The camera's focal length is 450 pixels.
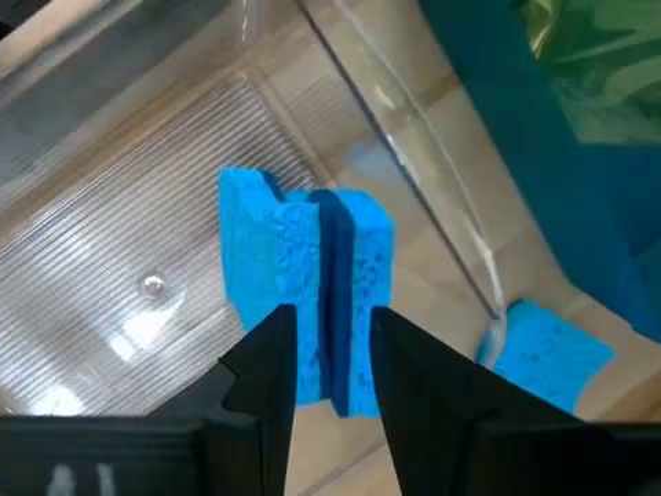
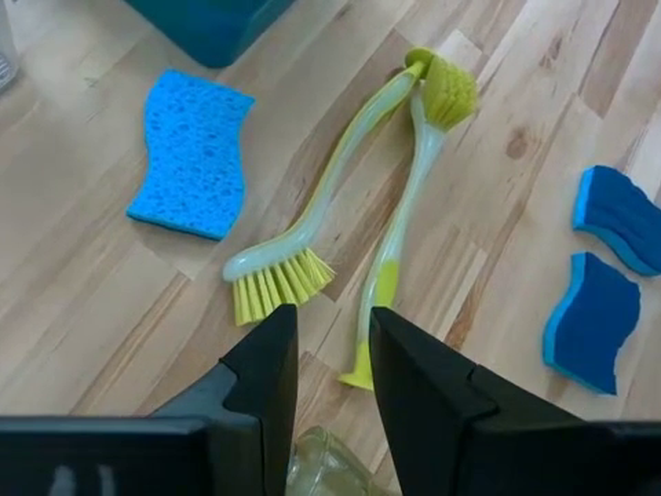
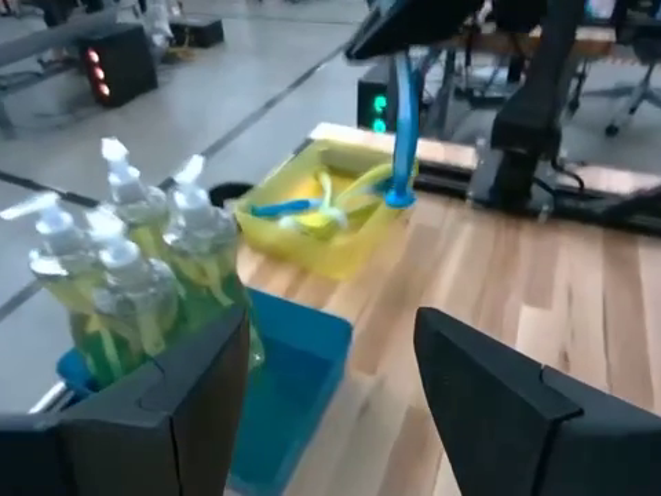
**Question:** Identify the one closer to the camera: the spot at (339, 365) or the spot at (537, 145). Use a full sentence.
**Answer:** From the camera's viewpoint, the closer of the spot at (339, 365) and the spot at (537, 145) is the spot at (339, 365).

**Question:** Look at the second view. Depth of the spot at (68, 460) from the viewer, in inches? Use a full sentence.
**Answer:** The spot at (68, 460) sits 1.3 inches from the camera.

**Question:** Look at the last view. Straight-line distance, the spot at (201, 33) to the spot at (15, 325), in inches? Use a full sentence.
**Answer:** The distance from the spot at (201, 33) to the spot at (15, 325) is 145.3 inches.

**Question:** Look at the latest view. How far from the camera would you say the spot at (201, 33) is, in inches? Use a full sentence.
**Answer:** The z-distance from the camera to the spot at (201, 33) is 173.8 inches.

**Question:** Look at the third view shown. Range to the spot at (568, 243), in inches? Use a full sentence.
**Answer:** Along the camera's viewing axis, the spot at (568, 243) is 25.9 inches out.

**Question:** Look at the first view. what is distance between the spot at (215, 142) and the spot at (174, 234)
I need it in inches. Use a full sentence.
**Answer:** The actual distance between the spot at (215, 142) and the spot at (174, 234) is close to 2.0 inches.

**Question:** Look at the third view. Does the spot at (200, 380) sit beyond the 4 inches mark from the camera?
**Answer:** No.

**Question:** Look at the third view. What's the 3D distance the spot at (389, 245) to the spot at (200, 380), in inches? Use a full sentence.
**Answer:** distance from the spot at (389, 245) to the spot at (200, 380) is roughly 23.8 inches

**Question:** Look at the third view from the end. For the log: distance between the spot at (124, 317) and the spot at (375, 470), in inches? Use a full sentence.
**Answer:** Going straight from the spot at (124, 317) to the spot at (375, 470) covers 6.9 inches.

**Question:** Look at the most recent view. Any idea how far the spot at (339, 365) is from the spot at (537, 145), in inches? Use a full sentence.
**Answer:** The Euclidean distance from the spot at (339, 365) to the spot at (537, 145) measures 16.9 inches.

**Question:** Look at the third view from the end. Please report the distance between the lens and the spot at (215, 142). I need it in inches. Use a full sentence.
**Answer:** The distance from the camera to the spot at (215, 142) comes out to 8.6 inches.

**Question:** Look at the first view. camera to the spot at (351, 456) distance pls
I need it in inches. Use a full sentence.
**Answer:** Along the camera's viewing axis, the spot at (351, 456) is 10.6 inches out.

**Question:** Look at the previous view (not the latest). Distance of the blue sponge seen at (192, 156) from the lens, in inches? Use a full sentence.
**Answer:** Looking through the camera, the blue sponge seen at (192, 156) is about 11.3 inches away.

